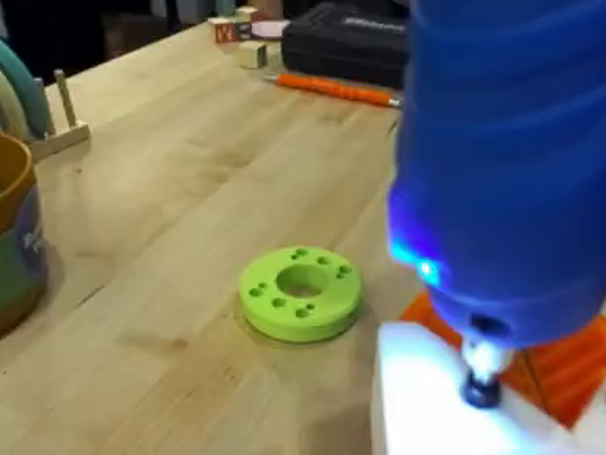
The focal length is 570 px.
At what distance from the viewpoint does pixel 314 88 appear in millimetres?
767

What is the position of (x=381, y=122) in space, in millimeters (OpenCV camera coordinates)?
(97, -128, 698)

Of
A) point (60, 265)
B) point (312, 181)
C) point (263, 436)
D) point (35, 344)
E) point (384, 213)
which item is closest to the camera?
point (263, 436)

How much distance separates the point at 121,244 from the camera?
48.0 centimetres

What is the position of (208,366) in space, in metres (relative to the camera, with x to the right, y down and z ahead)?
(-0.060, 0.089, 0.371)

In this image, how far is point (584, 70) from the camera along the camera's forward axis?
0.09 meters

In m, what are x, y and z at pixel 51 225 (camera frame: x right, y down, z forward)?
(-0.209, -0.001, 0.502)

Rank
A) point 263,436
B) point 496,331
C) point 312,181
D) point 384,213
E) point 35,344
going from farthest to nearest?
point 312,181
point 384,213
point 35,344
point 263,436
point 496,331

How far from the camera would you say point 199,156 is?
61.1 cm

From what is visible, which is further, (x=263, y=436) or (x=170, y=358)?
(x=170, y=358)

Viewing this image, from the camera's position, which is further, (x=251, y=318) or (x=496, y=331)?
(x=251, y=318)

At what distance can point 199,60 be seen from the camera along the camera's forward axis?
86.4 centimetres

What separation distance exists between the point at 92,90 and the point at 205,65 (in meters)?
0.17

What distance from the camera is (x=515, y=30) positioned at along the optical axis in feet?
0.29

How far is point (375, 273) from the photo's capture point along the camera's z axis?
45.3 cm

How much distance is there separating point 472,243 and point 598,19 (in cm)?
4.6

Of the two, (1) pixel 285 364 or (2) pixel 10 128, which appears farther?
(2) pixel 10 128

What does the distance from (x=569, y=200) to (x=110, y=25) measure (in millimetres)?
2525

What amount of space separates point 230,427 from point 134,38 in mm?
2286

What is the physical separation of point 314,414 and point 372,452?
42 millimetres

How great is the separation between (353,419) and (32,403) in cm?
18.9

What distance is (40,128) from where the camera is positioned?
588 millimetres

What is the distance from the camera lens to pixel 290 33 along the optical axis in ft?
2.64
